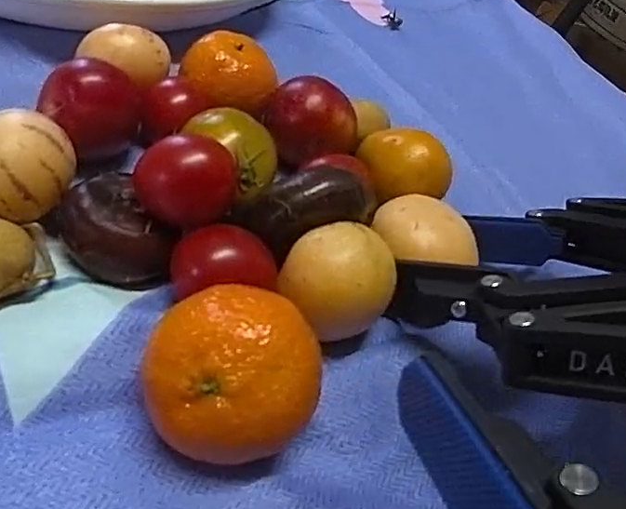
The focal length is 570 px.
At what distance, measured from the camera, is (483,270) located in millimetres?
178

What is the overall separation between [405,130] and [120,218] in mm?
132

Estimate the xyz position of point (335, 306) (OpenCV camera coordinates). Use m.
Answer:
(0.007, 0.015, 0.168)

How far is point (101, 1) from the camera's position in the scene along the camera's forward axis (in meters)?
0.225

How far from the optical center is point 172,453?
0.476 feet

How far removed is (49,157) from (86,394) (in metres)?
0.074

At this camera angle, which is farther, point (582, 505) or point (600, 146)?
point (600, 146)

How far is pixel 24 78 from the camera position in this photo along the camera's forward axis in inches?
8.92

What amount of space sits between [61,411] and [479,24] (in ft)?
1.470

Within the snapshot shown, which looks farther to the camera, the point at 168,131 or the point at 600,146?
the point at 600,146

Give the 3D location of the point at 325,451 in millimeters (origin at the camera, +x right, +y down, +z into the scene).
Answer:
(6, 58, 162)

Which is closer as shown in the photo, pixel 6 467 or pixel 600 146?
pixel 6 467

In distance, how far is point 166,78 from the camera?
220mm

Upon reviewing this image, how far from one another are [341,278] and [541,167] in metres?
0.218

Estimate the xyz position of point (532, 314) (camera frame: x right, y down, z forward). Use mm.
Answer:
(58, 16, 141)

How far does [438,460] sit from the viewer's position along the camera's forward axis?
10.3 cm

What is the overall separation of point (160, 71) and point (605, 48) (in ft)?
4.917

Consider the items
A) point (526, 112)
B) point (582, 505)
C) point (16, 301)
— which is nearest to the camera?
point (582, 505)

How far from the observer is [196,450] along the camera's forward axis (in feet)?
0.432

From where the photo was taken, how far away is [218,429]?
0.129 meters

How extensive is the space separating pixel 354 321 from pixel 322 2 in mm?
294

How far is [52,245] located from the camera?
171mm

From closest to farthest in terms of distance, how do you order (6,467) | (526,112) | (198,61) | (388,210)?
(6,467) → (388,210) → (198,61) → (526,112)
